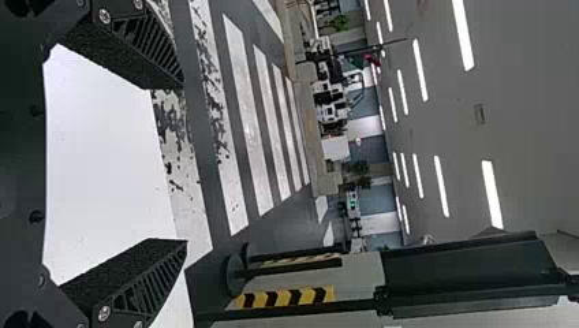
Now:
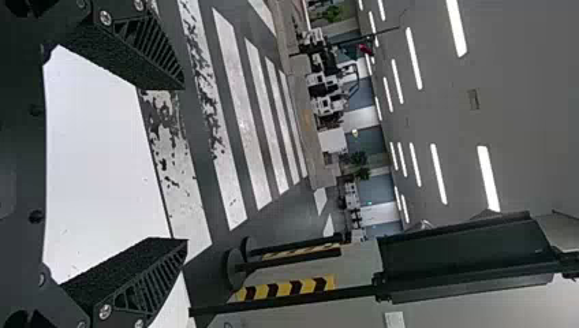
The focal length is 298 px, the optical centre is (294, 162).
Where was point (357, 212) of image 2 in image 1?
[357, 221]
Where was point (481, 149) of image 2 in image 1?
[485, 164]
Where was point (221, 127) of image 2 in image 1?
[227, 132]
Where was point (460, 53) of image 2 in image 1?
[467, 67]
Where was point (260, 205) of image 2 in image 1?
[261, 211]
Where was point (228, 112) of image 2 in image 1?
[234, 117]
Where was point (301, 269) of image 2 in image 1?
[300, 279]
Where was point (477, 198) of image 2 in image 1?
[480, 213]
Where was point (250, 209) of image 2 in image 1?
[252, 215]
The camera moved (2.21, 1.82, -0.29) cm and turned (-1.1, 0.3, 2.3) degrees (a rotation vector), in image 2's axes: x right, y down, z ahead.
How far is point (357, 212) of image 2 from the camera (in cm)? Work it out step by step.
In image 1: (357, 221)
Lens distortion: small
Corrected for the turn = (357, 221) rotated by (1.1, -0.3, -2.3) degrees = (357, 212)
Parallax in x = 357 - 357 = 0 px, too small to triangulate
Depth by eye: about 1521.2 cm
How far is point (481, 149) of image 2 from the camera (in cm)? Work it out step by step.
In image 1: (485, 164)
Lens distortion: small
Corrected for the turn = (485, 164) rotated by (1.1, -0.3, -2.3) degrees = (483, 151)
Parallax in x = 483 - 481 = 2 px, too small to triangulate
Depth by eye: about 368.9 cm
